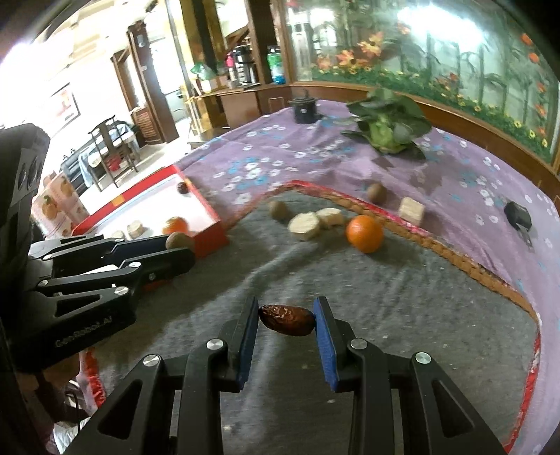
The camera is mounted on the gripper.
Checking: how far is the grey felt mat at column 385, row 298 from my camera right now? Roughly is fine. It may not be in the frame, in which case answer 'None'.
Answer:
approximately 17 cm
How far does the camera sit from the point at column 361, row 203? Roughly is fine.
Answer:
approximately 24 cm
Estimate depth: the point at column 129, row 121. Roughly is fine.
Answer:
approximately 316 cm
